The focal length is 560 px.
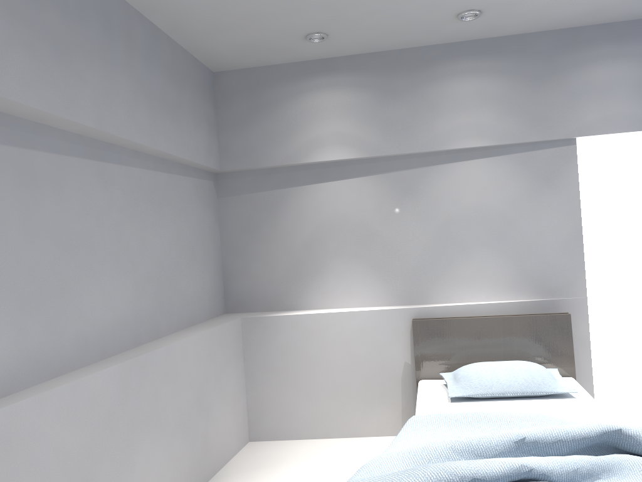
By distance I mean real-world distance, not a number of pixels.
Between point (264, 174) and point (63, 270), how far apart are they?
203cm

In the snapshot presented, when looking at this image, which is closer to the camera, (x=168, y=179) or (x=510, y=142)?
(x=168, y=179)

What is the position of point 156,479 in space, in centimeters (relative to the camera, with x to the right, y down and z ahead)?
(-84, 122, 284)

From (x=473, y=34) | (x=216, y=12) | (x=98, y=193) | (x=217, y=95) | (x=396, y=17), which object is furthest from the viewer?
(x=217, y=95)

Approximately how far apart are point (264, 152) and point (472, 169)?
1.52m

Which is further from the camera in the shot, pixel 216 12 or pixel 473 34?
pixel 473 34

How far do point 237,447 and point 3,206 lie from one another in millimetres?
2360

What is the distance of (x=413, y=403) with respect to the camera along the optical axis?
3928 mm

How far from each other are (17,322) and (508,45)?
3.45 metres

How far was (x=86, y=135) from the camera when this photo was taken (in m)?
2.70

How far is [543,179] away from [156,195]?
103 inches

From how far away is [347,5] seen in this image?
320cm

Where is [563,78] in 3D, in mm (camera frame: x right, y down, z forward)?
(1661, -1115, 3812)

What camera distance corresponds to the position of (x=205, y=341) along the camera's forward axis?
11.4 feet

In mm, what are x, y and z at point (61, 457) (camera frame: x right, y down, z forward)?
(-1031, 859, 2206)

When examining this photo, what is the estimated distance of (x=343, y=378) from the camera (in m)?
3.97

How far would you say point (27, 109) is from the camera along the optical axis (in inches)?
85.8

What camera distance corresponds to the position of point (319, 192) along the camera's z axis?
13.8 feet

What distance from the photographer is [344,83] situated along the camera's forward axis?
13.3 feet

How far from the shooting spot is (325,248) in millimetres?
4183

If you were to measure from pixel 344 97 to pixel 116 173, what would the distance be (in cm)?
181

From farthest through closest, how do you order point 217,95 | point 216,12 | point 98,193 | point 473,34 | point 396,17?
point 217,95 → point 473,34 → point 396,17 → point 216,12 → point 98,193

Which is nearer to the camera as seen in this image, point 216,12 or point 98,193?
point 98,193
